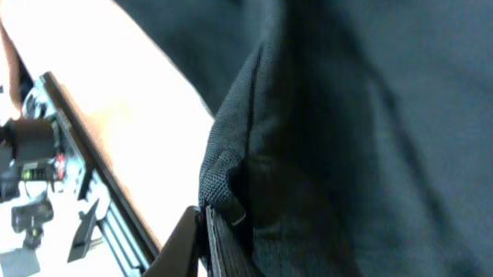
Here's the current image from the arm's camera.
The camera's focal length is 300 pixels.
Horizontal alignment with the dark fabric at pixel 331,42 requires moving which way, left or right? right
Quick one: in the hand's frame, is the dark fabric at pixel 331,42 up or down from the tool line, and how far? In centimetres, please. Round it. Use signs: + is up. 4
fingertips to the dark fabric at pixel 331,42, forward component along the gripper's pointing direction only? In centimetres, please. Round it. 10
